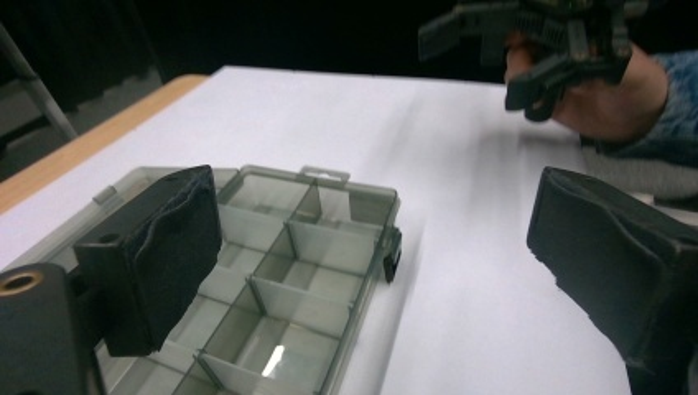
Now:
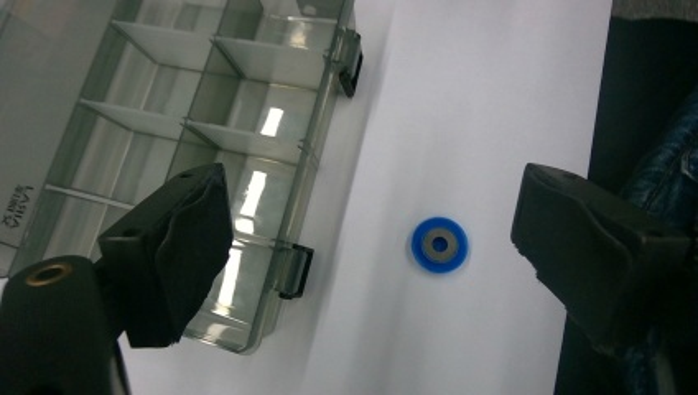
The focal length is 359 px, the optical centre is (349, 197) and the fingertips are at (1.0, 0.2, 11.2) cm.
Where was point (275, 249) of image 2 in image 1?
out of view
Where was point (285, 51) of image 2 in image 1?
[342, 236]
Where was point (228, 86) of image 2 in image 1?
[283, 264]
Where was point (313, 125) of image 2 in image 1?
[362, 293]
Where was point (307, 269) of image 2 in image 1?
out of view
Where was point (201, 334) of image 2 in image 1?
out of view
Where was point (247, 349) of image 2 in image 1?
out of view
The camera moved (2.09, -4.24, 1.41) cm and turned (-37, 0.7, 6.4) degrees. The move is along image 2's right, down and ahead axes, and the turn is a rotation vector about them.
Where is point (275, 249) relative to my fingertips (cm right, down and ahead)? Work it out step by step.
Match in image 1: out of view, so can't triangulate
Depth ≈ 16.3 cm
Right of the camera = (x − centre x) × depth ÷ focal length = (275 − 349) × 16.3 ÷ 359 = -3.4 cm
Down from the camera = (y − centre y) × depth ÷ focal length = (249 − 197) × 16.3 ÷ 359 = 2.4 cm
From the fingertips = (right, down, depth) − fingertips = (-3.4, 2.4, 16.3) − (1.0, 0.2, 11.2) = (-4.4, 2.2, 5.1) cm
Would closing now pinch that exact spot? no
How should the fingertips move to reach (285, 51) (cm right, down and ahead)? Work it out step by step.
Match in image 1: (342, 236)
Lens distortion: small
Without the rotation = (342, 236) rotated by (37, -0.7, -6.4) degrees = (326, -15)
Shift in y = -15 − 51 = -66 px
Pixels from centre = -15 − 197 = -212 px
Depth = (focal length × move down − pixels from centre × move ahead) ÷ shift = (359 × (-4.24) − (-212) × 1.41) ÷ (-66) = (-1522.16 − (-298.92)) ÷ (-66) = -1223.24 ÷ (-66) = 18.5 cm
Right of the camera = (x − centre x) × depth ÷ focal length = (285 − 349) × 18.5 ÷ 359 = -3.3 cm
Down from the camera = (y − centre y) × depth ÷ focal length = (51 − 197) × 18.5 ÷ 359 = -7.5 cm
From the fingertips = (right, down, depth) − fingertips = (-3.3, -7.5, 18.5) − (1.0, 0.2, 11.2) = (-4.3, -7.7, 7.3) cm
Would closing now pinch that exact spot? no
